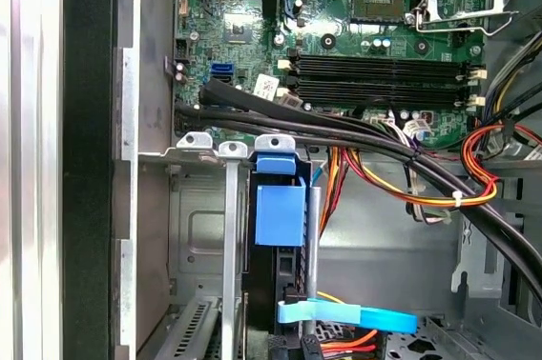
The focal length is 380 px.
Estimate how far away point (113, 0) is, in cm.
14.1
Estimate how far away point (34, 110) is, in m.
0.313
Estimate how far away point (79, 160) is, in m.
0.143
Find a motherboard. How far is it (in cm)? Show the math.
Position in the image: (311, 39)
Edges: (176, 41), (481, 61)
Apparent span = sqrt((481 - 176)**2 + (61 - 41)**2) = 306 px
True span ~ 24.3 cm
Distance = focal length * true span / apparent span = 380 * 24.3 / 306 = 30.2 cm
